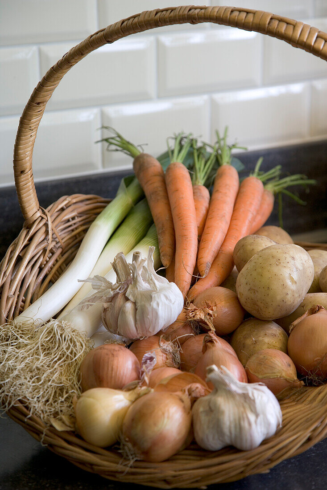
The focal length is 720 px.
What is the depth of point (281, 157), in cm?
88.6
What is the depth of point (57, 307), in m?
0.605
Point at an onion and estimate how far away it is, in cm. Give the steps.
Pixel: (310, 344)
Edges: (310, 308), (311, 379)
Span in the image = sqrt((311 - 310)**2 + (379 - 308)**2) = 71 px
True span ~ 5.2 cm
Distance = focal length * true span / span in the image = 720 * 5.2 / 71 = 52.7 cm
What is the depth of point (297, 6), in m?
0.845
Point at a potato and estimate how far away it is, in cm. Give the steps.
Pixel: (274, 281)
Edges: (246, 309), (307, 251)
Span in the image = sqrt((307 - 246)**2 + (309 - 251)**2) = 84 px
True span ~ 6.4 cm
Distance = focal length * true span / span in the image = 720 * 6.4 / 84 = 54.9 cm
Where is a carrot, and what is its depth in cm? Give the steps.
Pixel: (181, 215)
Edges: (177, 136), (186, 292)
Span in the image = sqrt((186 - 177)**2 + (292 - 136)**2) = 156 px
True span ~ 14.5 cm
Distance = focal length * true span / span in the image = 720 * 14.5 / 156 = 66.9 cm
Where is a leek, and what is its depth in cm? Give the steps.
Pixel: (84, 256)
Edges: (34, 325), (137, 181)
Span in the image = sqrt((137 - 34)**2 + (325 - 181)**2) = 177 px
True span ~ 16.0 cm
Distance = focal length * true span / span in the image = 720 * 16.0 / 177 = 65.1 cm
